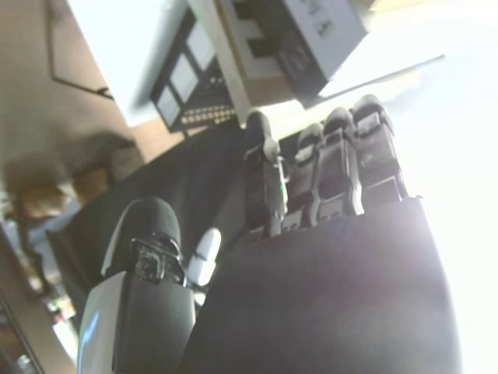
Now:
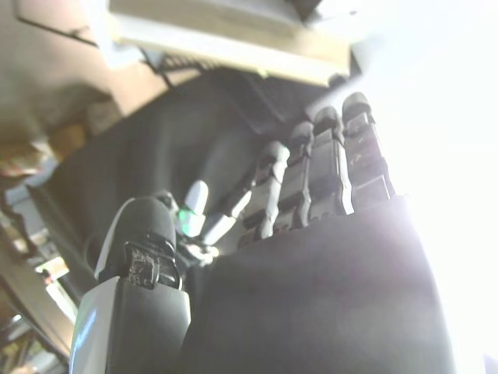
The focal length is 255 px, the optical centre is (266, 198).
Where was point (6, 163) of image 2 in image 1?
[32, 205]
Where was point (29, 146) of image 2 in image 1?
[55, 189]
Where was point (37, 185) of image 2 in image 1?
[56, 231]
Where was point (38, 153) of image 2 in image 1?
[63, 195]
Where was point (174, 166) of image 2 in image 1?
[187, 214]
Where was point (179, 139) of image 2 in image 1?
[193, 188]
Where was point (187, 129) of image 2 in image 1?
[202, 179]
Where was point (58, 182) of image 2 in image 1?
[76, 228]
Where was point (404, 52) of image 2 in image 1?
[413, 109]
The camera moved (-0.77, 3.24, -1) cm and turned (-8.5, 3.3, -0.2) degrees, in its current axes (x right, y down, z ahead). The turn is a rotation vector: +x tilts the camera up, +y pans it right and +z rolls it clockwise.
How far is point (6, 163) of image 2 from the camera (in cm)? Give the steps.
In image 1: (32, 205)
Lens distortion: too large to triangulate
Estimated depth ≈ 244.2 cm
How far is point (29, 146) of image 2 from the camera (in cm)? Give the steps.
In image 1: (55, 189)
Lens distortion: small
Without the rotation = (55, 189) rotated by (8.5, -3.3, 0.2) degrees = (25, 148)
Disparity in x = 25 − 29 = -4 px, too small to triangulate
Estimated depth ≈ 266.4 cm
